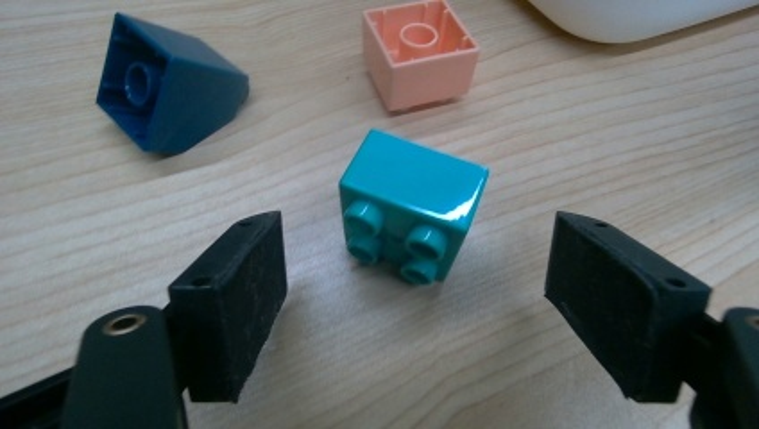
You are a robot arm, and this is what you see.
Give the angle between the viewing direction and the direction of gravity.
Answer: 30°
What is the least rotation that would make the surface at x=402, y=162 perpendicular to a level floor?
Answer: 89°
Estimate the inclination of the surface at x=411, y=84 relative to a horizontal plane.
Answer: 89°
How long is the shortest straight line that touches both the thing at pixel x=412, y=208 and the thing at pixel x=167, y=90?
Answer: 6 centimetres
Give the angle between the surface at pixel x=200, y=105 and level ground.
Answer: 89°
